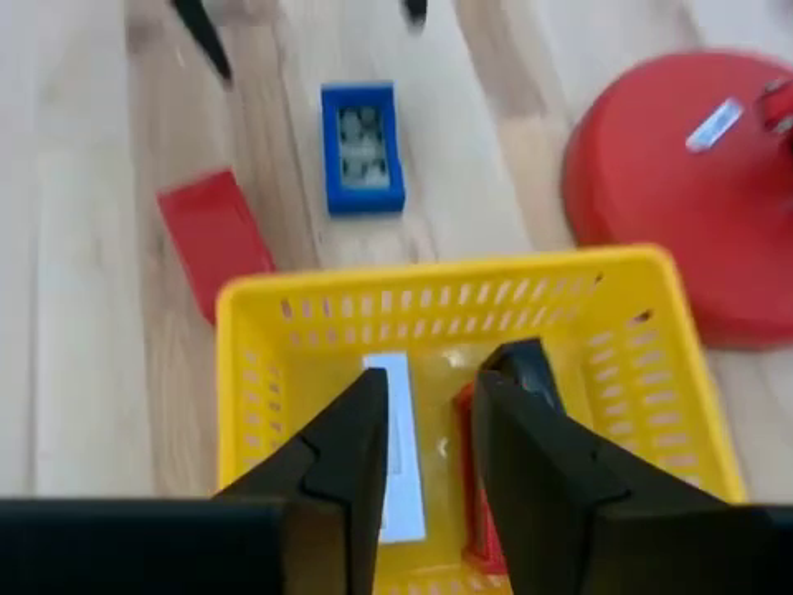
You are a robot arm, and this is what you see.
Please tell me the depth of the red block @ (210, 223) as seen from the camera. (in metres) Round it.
0.23 metres
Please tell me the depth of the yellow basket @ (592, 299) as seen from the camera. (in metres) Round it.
0.21 metres
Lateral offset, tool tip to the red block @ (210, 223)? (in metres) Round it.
0.08 metres to the left
